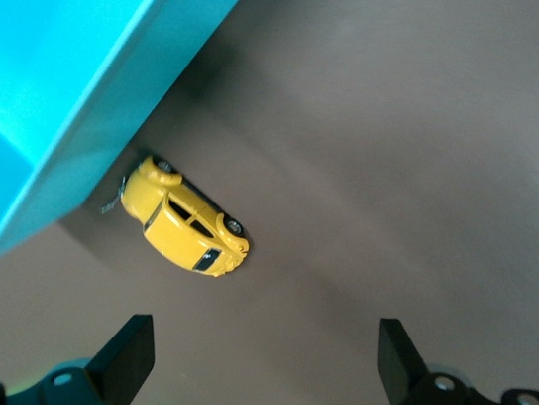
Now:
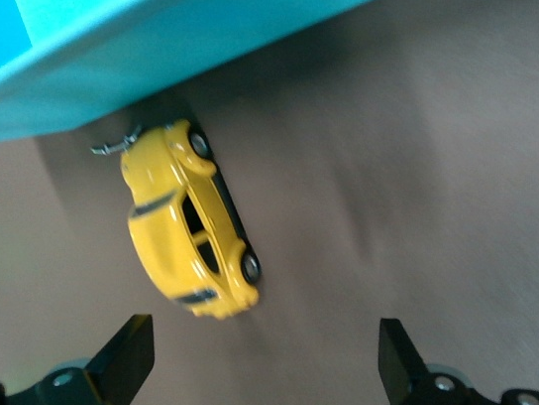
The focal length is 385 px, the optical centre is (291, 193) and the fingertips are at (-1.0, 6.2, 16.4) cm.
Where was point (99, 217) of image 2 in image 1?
[126, 251]
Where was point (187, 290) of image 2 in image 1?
[200, 257]
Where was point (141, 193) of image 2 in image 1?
[142, 214]
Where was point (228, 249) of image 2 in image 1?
[213, 221]
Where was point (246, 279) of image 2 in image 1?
[234, 235]
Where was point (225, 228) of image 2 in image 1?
[205, 209]
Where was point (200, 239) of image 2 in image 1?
[191, 221]
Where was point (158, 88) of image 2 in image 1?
[123, 145]
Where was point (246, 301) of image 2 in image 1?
[242, 249]
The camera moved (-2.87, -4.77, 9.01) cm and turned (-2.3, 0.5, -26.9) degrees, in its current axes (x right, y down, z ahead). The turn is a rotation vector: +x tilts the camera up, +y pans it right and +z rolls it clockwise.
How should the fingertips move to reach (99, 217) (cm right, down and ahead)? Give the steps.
Match in image 1: (126, 251)
Lens distortion: small
Without the rotation = (126, 251) rotated by (2.3, -0.5, 26.9) degrees = (117, 154)
Disparity in y = 154 - 217 = -63 px
Pixels from centre = 154 - 193 = -39 px
Depth = (focal length * move down - pixels from centre * move ahead) / disparity = (385 * (-4.77) - (-39) * 9.01) / (-63) = (-1836.45 - (-351.39)) / (-63) = -1485.06 / (-63) = 23.6 cm
Right of the camera = (x - centre x) * depth / focal length = (99 - 291) * 23.6 / 385 = -11.8 cm
Down from the camera = (y - centre y) * depth / focal length = (217 - 193) * 23.6 / 385 = 1.5 cm
Offset = (right, down, depth) - fingertips = (-11.8, 1.5, 23.6) - (-1.0, 6.2, 16.4) = (-10.8, -4.7, 7.2) cm
Between the fingers? no
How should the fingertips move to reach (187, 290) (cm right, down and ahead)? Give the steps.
Match in image 1: (200, 257)
Lens distortion: small
Without the rotation = (200, 257) rotated by (2.3, -0.5, 26.9) degrees = (181, 193)
Disparity in y = 193 - 290 = -97 px
Pixels from centre = 193 - 193 = 0 px
Depth = (focal length * move down - pixels from centre * move ahead) / disparity = (385 * (-4.77) - 0 * 9.01) / (-97) = (-1836.45 - 0) / (-97) = -1836.45 / (-97) = 18.9 cm
Right of the camera = (x - centre x) * depth / focal length = (187 - 291) * 18.9 / 385 = -5.1 cm
Down from the camera = (y - centre y) * depth / focal length = (290 - 193) * 18.9 / 385 = 4.8 cm
Offset = (right, down, depth) - fingertips = (-5.1, 4.8, 18.9) - (-1.0, 6.2, 16.4) = (-4.1, -1.4, 2.5) cm
Between the fingers? no
